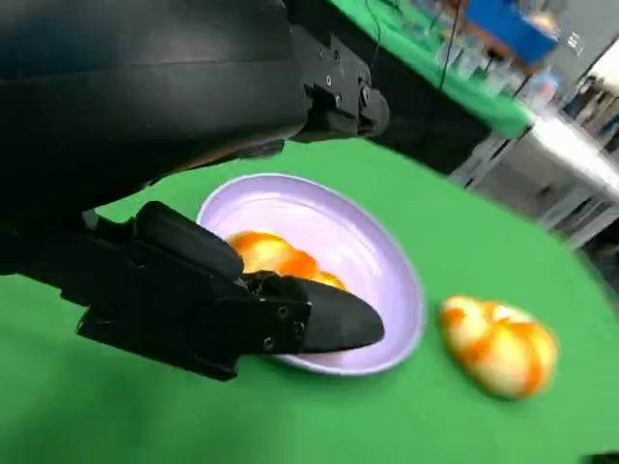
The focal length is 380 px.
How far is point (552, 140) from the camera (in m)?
1.183
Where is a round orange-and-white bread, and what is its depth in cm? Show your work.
Position in the image: (499, 343)
Edge pixels: (444, 330), (554, 367)
Size in the image = √((554 − 444)² + (367 − 330)²) = 116 px
Physical size ≈ 9.6 cm
Distance = focal length × physical size ÷ size in the image = 380 × 9.6 ÷ 116 = 31.4 cm
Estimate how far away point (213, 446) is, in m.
0.199
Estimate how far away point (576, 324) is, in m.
0.480
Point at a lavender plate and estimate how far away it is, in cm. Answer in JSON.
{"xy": [321, 222], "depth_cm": 37.8}
